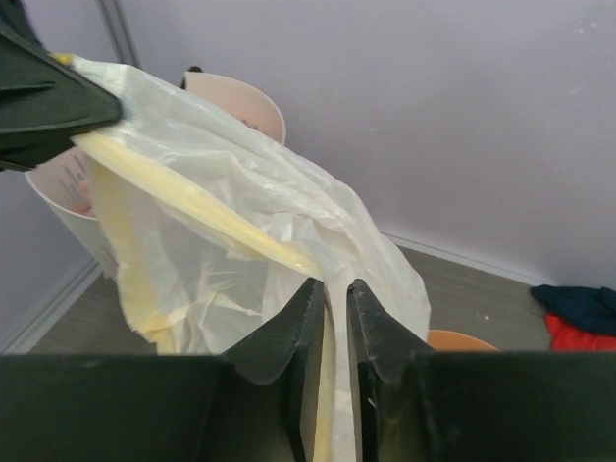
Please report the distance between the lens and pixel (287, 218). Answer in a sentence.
The distance between the camera and pixel (287, 218) comes out to 22.5 centimeters.
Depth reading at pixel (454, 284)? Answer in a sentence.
Seen from the camera, pixel (454, 284) lies at a depth of 80.2 centimeters.
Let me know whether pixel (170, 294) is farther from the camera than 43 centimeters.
no
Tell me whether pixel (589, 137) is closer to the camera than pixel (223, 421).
no
